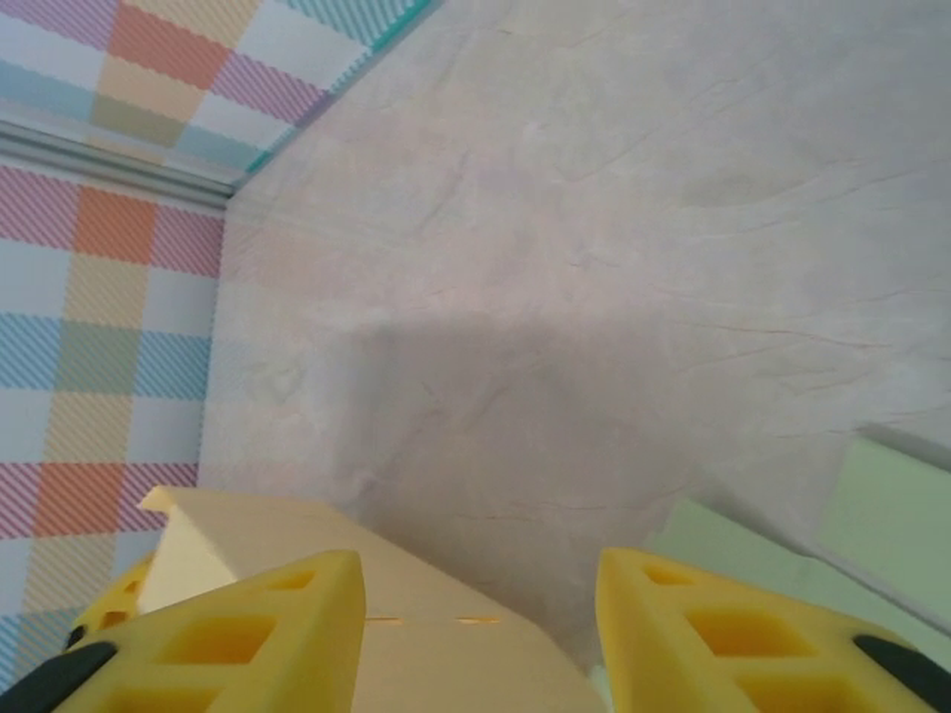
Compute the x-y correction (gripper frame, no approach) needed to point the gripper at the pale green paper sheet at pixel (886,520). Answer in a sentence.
The alignment correction needed for the pale green paper sheet at pixel (886,520) in the gripper frame is 0.112 m right and 0.036 m down.
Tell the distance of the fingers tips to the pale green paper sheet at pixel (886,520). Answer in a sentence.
From the fingertips, the distance to the pale green paper sheet at pixel (886,520) comes to 0.129 m.
